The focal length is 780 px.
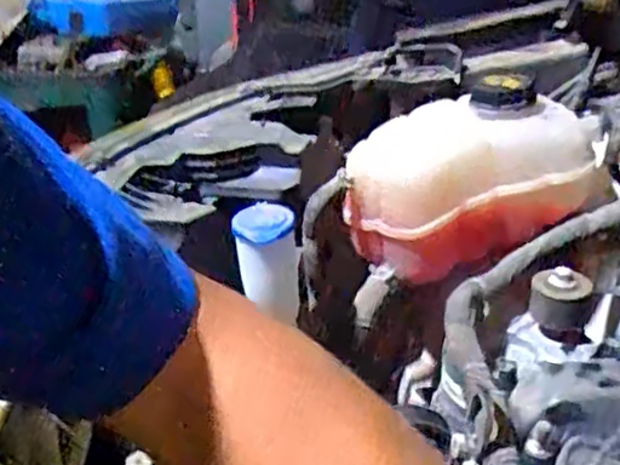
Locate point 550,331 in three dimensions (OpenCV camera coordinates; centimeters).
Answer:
(20.4, 8.4, 67.8)

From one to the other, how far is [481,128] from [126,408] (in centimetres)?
50.5

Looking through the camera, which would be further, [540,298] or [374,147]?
[374,147]

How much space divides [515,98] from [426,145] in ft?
0.300

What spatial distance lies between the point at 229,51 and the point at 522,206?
1.198 m

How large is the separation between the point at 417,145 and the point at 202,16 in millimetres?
1177

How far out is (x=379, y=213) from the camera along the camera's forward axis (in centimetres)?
75.4

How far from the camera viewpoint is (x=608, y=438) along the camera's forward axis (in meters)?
0.536

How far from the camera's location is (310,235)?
74.9cm

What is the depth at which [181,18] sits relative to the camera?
6.001 ft

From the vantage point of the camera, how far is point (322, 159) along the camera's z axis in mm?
754

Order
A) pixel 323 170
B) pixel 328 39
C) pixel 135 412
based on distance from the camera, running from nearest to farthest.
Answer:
pixel 135 412 < pixel 323 170 < pixel 328 39

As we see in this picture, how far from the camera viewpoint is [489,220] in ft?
2.428

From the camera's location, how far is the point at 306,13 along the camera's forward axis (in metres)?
1.670

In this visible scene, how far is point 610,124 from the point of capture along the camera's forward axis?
28.80 inches

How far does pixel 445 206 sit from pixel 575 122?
140mm

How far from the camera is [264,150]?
2.377ft

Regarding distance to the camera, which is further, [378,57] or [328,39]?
[328,39]

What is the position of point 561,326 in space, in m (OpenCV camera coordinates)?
(0.211, 0.079, 0.674)

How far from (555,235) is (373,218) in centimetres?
16.7

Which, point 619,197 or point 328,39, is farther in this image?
point 328,39

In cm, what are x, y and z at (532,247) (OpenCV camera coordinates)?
(20.3, 1.4, 72.8)

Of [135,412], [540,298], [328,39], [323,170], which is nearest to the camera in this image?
[135,412]
